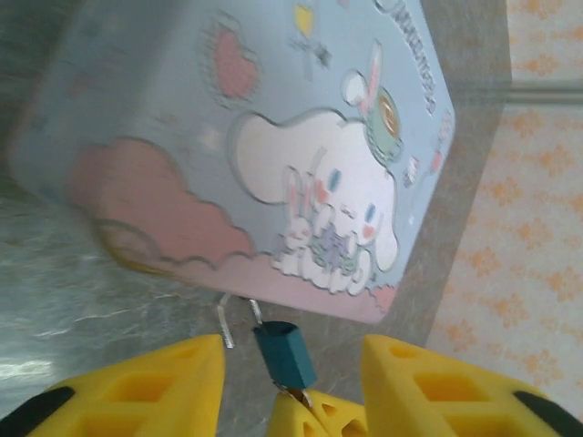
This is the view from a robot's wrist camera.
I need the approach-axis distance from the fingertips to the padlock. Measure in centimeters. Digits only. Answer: 3.6
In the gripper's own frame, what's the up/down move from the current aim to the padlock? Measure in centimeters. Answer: 3.8 down
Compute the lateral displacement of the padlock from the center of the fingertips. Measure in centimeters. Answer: 0.2 left
